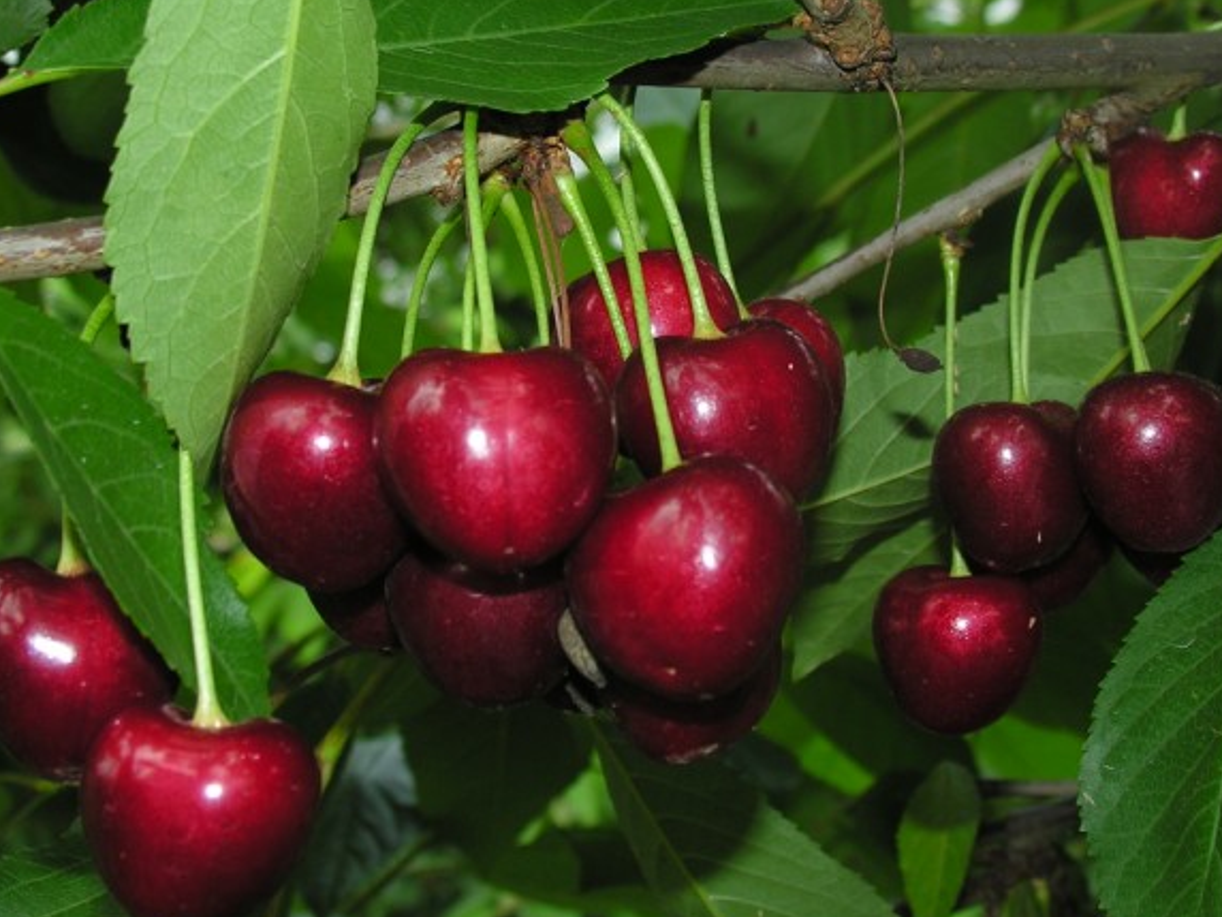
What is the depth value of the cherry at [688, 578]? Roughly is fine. Depth: 29cm.
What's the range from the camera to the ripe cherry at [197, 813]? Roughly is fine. Somewhere near 29cm.
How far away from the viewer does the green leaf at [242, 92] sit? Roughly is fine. It's roughly 29cm from the lens.
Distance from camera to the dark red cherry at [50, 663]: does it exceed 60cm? no
